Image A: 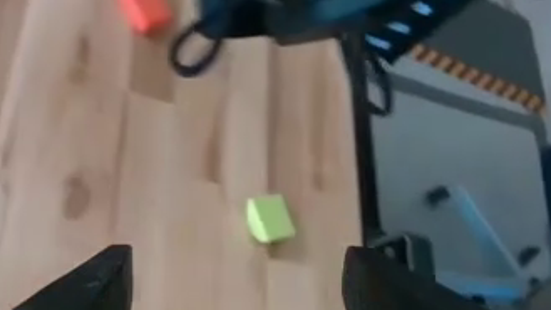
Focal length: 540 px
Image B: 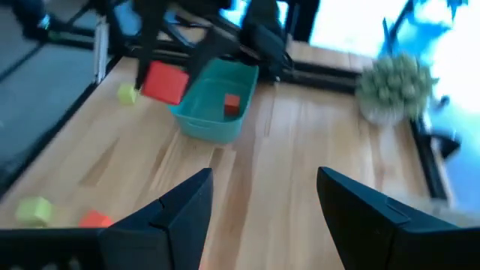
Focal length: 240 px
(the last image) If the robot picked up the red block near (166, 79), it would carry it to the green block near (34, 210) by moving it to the left in the frame.
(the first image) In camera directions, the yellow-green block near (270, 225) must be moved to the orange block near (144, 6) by 0.103 m to the left, 0.186 m up and 0.043 m forward.
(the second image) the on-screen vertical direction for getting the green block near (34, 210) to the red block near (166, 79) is up
